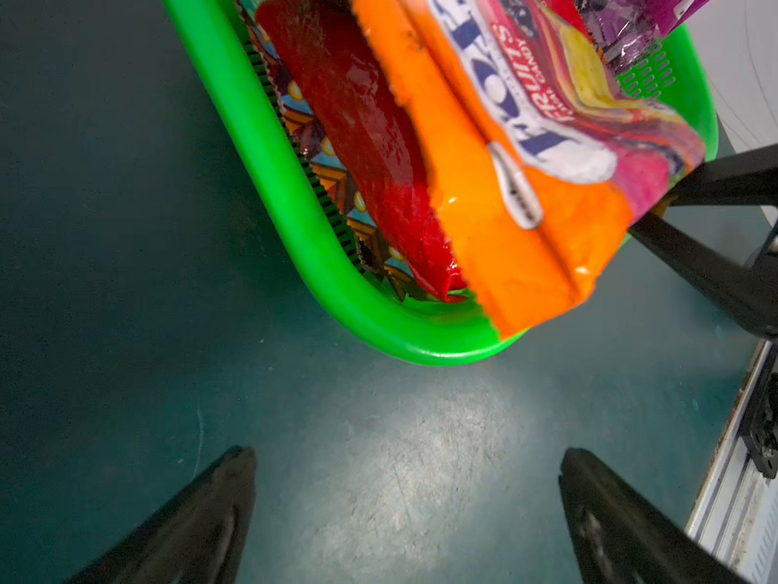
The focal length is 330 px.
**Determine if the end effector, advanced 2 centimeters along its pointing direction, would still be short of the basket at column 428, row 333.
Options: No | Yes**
Yes

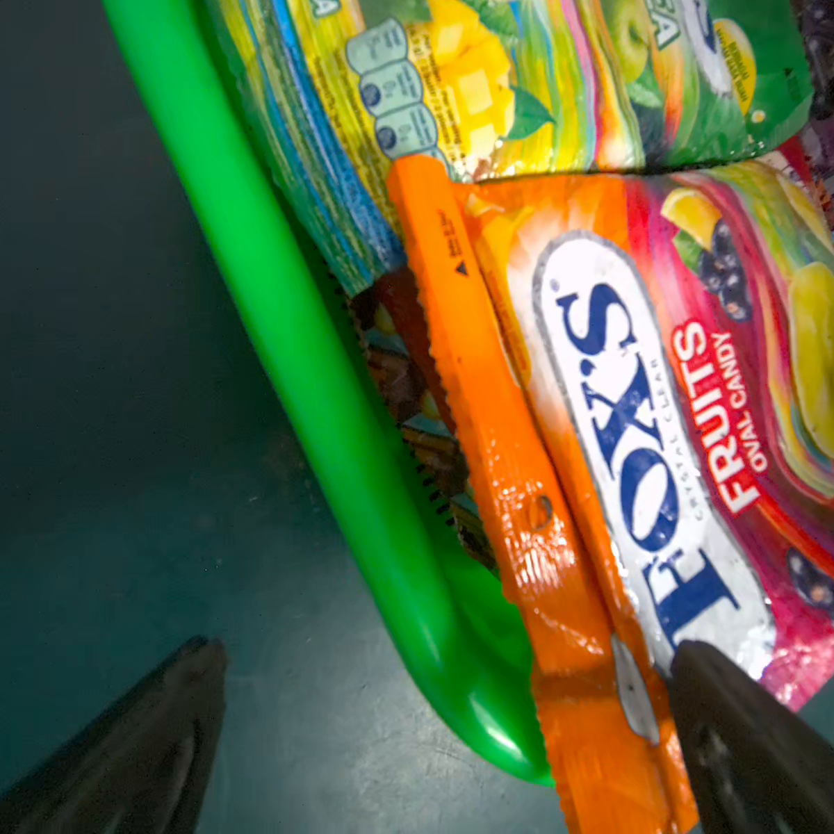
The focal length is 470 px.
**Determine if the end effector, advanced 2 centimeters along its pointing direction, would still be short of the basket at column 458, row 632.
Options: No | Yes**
No

